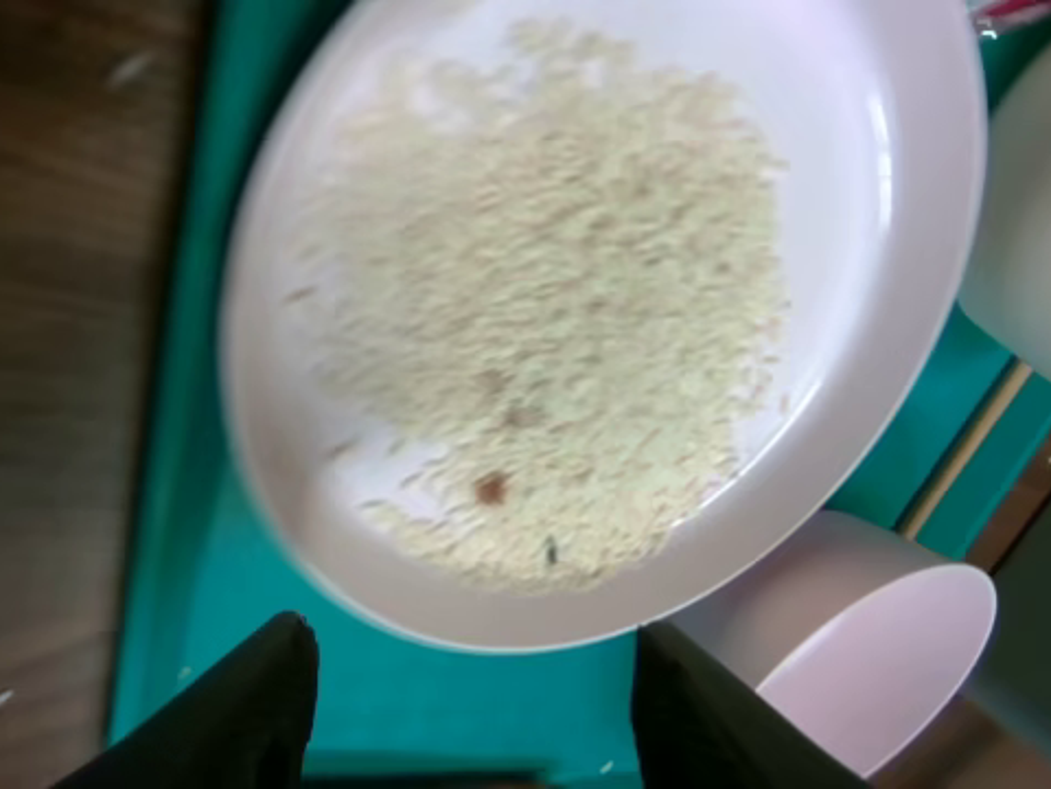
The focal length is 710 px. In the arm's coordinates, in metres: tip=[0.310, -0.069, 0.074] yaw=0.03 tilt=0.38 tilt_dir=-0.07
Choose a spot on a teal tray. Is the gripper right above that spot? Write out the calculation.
Teal tray: pixel (423, 709)
Where the gripper would land: (347, 400)
Error right in the picture ≈ 0.017 m
Error up in the picture ≈ -0.122 m
Picture right, in the arm's axes = (cos(yaw), sin(yaw)) = (cos(0.03), sin(0.03)) = (1.000, 0.030)
Picture up, in the arm's axes = (-sin(yaw), cos(yaw)) = (-0.030, 1.000)
Move = error right × picture right + error up × picture up = 0.017 × (1.000, 0.030) + (-0.122) × (-0.030, 1.000) = (0.021, -0.121) m
Target = tip + move = (0.310, -0.069) + (0.021, -0.121) = (0.331, -0.190) m
Length of the move = √(0.021² + (-0.121)²) = 0.123 m
Lined up (within 0.02 m)? 0.123 ≥ 0.02, so no
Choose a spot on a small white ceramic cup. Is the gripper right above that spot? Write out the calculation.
Small white ceramic cup: pixel (817, 599)
Where the gripper would land: (347, 400)
Error right in the picture ≈ 0.125 m
Error up in the picture ≈ -0.074 m
Picture right, in the arm's axes = (cos(yaw), sin(yaw)) = (cos(0.03), sin(0.03)) = (1.000, 0.030)
Picture up, in the arm's axes = (-sin(yaw), cos(yaw)) = (-0.030, 1.000)
Move = error right × picture right + error up × picture up = 0.125 × (1.000, 0.030) + (-0.074) × (-0.030, 1.000) = (0.127, -0.070) m
Target = tip + move = (0.310, -0.069) + (0.127, -0.070) = (0.437, -0.139) m
Length of the move = √(0.127² + (-0.070)²) = 0.145 m
Lined up (within 0.02 m)? 0.145 ≥ 0.02, so no
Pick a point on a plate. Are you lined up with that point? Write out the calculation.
Plate: pixel (852, 73)
Where the gripper would land: (347, 400)
Error right in the picture ≈ 0.125 m
Error up in the picture ≈ 0.064 m
Picture right, in the arm's axes = (cos(yaw), sin(yaw)) = (cos(0.03), sin(0.03)) = (1.000, 0.030)
Picture up, in the arm's axes = (-sin(yaw), cos(yaw)) = (-0.030, 1.000)
Move = error right × picture right + error up × picture up = 0.125 × (1.000, 0.030) + 0.064 × (-0.030, 1.000) = (0.123, 0.068) m
Target = tip + move = (0.310, -0.069) + (0.123, 0.068) = (0.433, -0.001) m
Length of the move = √(0.123² + 0.068²) = 0.141 m
Lined up (within 0.02 m)? 0.141 ≥ 0.02, so no
